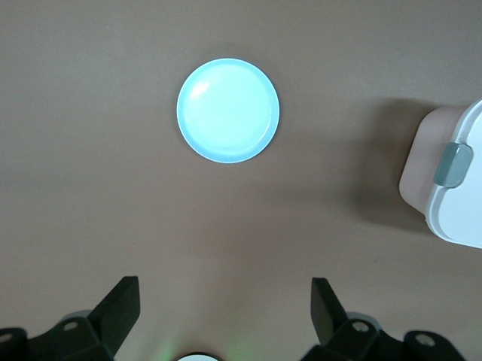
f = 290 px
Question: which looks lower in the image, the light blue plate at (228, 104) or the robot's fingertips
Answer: the robot's fingertips

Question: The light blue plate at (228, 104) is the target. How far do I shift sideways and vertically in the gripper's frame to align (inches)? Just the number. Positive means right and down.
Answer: (-0.7, -6.9)

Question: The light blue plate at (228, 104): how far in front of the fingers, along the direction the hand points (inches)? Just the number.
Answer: 15.4

